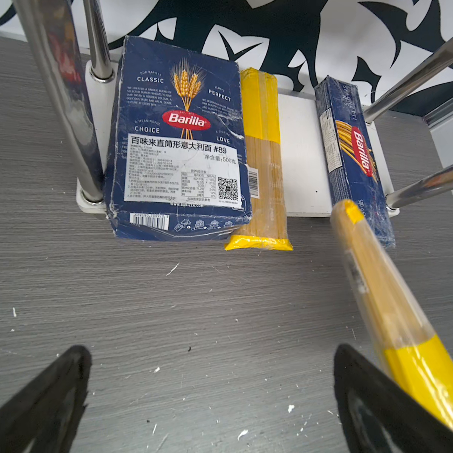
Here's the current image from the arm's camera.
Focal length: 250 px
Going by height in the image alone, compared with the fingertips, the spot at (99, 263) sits higher.
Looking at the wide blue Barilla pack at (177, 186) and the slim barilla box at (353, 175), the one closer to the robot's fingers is the wide blue Barilla pack.
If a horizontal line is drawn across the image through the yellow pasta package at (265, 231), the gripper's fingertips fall below it.
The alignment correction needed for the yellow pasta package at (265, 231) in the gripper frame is 72 mm right and 64 mm down.
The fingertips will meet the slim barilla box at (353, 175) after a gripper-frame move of 220 mm right, 29 mm down and 301 mm forward.
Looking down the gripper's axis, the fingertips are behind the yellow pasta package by 203 mm.
